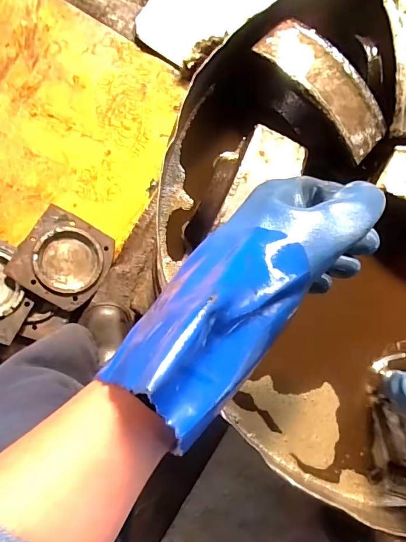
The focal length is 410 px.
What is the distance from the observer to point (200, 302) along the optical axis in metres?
0.193

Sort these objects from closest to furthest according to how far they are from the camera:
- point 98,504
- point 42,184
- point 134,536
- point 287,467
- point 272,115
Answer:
point 98,504, point 287,467, point 272,115, point 134,536, point 42,184

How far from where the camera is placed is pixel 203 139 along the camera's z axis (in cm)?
46.6

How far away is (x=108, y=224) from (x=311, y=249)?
0.610 meters

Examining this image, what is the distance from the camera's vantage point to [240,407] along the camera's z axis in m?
0.430

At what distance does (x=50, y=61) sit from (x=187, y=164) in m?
0.573

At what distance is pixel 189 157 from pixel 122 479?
1.115 ft

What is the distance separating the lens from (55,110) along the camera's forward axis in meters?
0.820

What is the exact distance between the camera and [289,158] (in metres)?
0.414

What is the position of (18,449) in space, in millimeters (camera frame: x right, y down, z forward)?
(-100, 97, 223)

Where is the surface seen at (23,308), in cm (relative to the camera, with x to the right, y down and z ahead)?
(-31.7, 6.5, 72.4)

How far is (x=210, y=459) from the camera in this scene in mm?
722

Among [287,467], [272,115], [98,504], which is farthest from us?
[272,115]

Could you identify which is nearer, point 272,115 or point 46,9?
point 272,115

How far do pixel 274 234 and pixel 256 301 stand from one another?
0.149ft

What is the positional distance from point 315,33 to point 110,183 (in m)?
0.495

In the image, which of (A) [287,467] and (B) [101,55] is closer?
(A) [287,467]

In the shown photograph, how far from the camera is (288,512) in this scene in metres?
0.715

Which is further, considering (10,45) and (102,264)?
(10,45)

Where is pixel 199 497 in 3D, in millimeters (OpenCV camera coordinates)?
(-6, 396, 717)

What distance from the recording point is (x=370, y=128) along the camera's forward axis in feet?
1.425

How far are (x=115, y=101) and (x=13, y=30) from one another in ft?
0.882

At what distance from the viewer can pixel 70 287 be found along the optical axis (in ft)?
2.417
